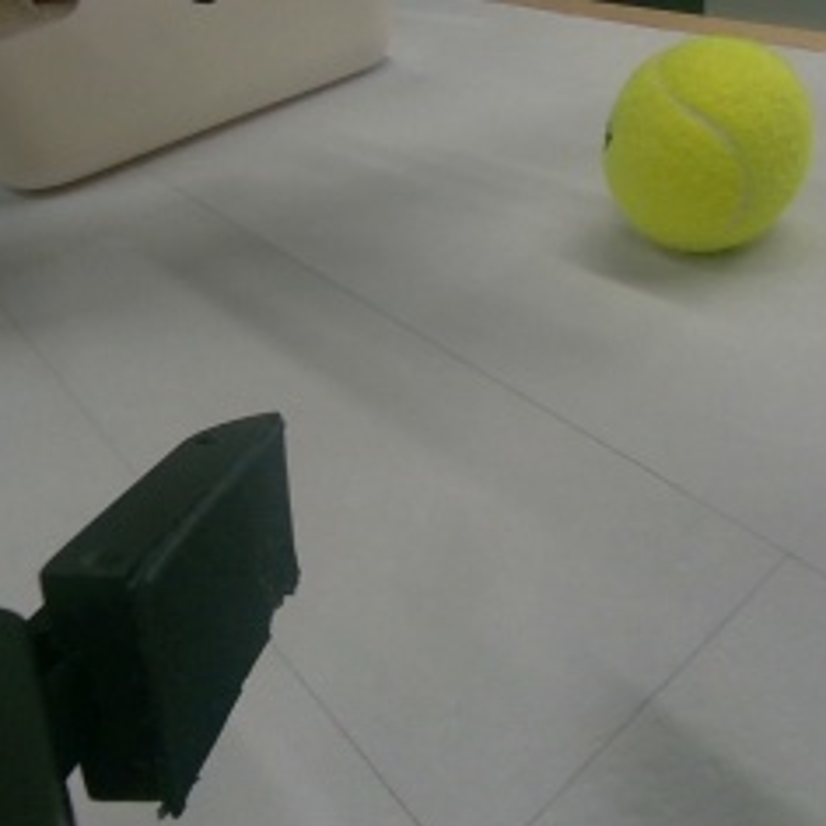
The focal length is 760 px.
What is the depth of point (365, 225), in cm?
30.6
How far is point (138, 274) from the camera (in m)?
0.295
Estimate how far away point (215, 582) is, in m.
0.076
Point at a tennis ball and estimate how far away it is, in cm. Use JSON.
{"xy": [708, 152], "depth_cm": 22.2}
